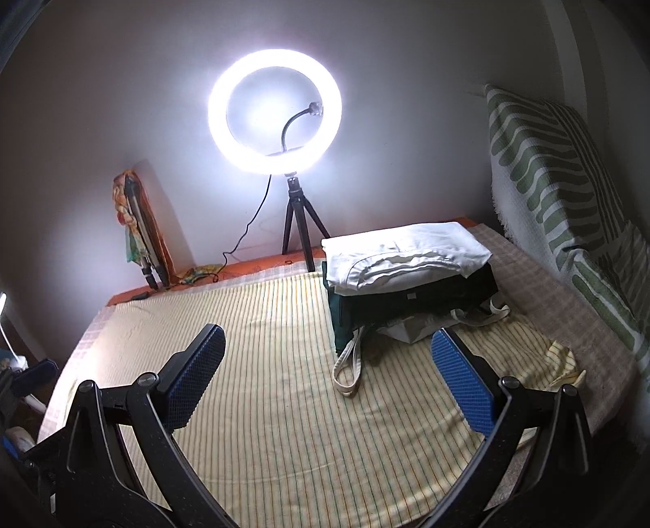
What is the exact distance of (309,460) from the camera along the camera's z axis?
21.4cm

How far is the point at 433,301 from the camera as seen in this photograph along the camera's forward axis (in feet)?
1.107

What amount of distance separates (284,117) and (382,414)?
552 millimetres

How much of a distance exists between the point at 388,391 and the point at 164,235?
62.9cm

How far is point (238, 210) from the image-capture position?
576mm

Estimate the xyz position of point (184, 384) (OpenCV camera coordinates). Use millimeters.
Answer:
(-50, 45, 72)

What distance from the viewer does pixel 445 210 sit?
0.647 meters

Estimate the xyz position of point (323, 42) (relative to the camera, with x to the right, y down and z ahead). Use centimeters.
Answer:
(0.0, -47.8, 40.5)

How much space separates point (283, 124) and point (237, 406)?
52.2cm

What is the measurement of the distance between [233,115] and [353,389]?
0.548m

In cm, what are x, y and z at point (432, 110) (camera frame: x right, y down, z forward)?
(27.3, -36.8, 50.7)

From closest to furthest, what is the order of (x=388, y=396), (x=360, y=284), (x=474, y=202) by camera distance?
(x=388, y=396), (x=360, y=284), (x=474, y=202)

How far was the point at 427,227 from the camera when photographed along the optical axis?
433 millimetres

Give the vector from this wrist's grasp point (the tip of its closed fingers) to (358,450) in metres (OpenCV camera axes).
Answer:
(0.037, 0.178, 0.088)

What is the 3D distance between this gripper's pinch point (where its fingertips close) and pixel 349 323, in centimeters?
21.7

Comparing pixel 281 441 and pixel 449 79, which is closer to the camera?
pixel 281 441

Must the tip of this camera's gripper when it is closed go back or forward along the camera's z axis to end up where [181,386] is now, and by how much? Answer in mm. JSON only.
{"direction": "back", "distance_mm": 60}

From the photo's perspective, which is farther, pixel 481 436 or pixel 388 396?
pixel 388 396

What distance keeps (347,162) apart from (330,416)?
20.22 inches

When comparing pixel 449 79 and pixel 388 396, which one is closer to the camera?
pixel 388 396

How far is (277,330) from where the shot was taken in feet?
1.331

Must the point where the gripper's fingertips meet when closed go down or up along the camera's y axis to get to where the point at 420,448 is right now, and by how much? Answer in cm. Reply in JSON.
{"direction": "down", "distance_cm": 17.3}

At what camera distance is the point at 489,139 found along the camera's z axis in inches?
21.54

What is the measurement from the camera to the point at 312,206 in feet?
1.968

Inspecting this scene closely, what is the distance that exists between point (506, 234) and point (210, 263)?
806 mm

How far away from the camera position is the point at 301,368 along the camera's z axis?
332 mm

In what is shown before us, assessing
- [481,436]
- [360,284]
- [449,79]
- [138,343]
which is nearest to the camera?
[481,436]
